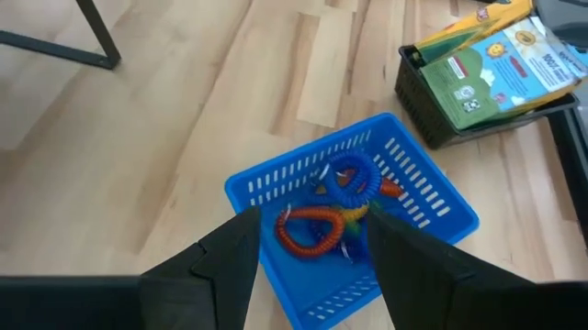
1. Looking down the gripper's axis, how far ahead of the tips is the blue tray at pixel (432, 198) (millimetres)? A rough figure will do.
119
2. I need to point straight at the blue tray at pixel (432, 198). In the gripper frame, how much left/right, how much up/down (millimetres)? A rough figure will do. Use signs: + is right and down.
[102, 52]
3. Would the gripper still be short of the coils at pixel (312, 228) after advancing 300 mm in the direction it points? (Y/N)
N
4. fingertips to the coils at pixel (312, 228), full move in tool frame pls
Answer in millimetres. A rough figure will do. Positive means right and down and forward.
[7, 79, 117]
